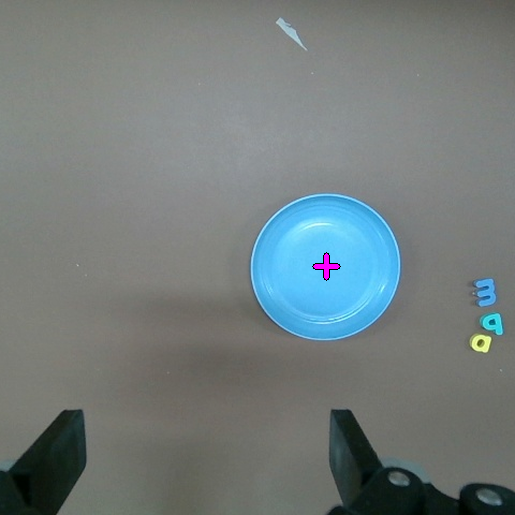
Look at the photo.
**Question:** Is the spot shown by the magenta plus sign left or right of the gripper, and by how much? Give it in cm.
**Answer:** Estimate: 13.4 cm to the right.

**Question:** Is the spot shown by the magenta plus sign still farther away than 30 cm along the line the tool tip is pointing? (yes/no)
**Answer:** Yes

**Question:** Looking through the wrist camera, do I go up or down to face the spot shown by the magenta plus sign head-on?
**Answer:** Head up to aim at the spot shown by the magenta plus sign.

